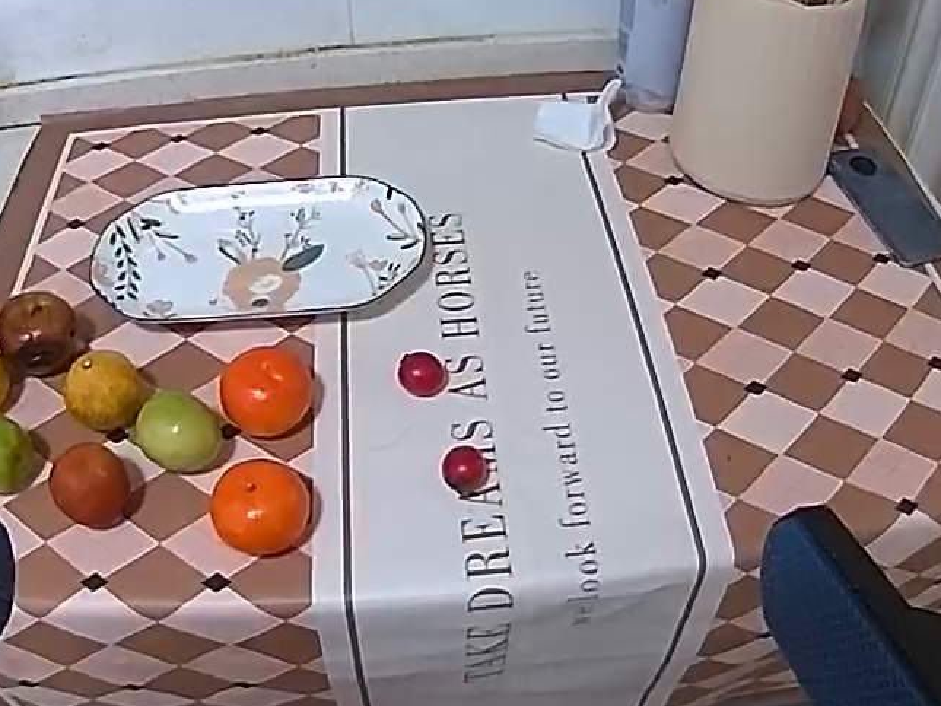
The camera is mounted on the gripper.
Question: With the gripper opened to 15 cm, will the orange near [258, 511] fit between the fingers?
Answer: yes

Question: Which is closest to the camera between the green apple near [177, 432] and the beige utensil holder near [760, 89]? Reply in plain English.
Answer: That would be the green apple.

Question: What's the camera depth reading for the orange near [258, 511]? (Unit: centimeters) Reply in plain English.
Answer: That's 55.0 cm.

